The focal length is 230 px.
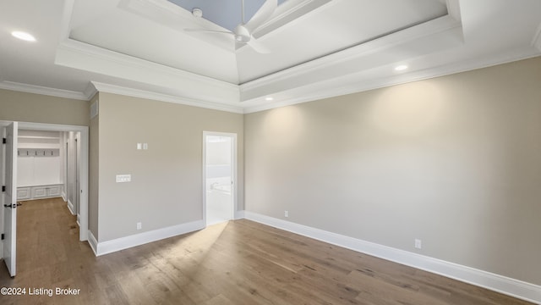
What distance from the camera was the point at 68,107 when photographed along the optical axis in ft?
13.9

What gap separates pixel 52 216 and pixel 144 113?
177 inches

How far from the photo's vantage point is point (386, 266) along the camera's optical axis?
3.41 meters

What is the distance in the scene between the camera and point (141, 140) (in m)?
4.30

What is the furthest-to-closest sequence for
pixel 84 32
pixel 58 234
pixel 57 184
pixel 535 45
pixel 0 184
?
pixel 57 184 → pixel 58 234 → pixel 0 184 → pixel 84 32 → pixel 535 45

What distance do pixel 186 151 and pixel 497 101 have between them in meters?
5.01

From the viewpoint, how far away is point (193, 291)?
2812 mm

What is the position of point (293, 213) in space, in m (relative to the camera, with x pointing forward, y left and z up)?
(4.97, -0.50, -1.31)

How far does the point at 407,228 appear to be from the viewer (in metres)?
3.45

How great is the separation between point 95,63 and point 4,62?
976 millimetres

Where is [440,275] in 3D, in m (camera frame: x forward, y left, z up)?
(3.12, -2.28, -1.65)

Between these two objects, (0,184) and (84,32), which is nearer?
(84,32)

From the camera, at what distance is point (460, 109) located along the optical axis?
303 cm

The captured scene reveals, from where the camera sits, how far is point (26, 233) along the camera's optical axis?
4.76m

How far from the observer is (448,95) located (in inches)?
122

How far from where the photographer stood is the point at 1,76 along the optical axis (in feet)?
11.4

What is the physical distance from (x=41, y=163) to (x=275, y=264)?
9951 mm

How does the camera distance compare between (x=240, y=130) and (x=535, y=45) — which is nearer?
(x=535, y=45)

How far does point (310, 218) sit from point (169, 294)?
9.15 ft

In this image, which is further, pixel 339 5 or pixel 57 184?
pixel 57 184

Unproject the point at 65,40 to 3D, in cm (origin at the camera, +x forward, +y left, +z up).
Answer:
(298, 263, 143)

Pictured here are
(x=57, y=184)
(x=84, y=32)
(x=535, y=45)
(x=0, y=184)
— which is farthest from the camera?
(x=57, y=184)

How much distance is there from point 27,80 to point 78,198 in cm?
318
